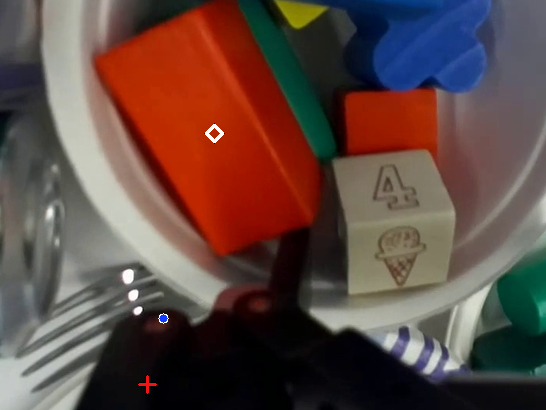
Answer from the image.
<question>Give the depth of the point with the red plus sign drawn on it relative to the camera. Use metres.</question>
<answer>0.096 m.</answer>
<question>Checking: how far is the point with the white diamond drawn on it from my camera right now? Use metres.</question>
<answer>0.142 m.</answer>
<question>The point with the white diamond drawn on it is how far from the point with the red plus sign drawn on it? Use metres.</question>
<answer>0.065 m.</answer>
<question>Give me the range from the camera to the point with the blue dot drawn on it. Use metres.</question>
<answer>0.112 m.</answer>
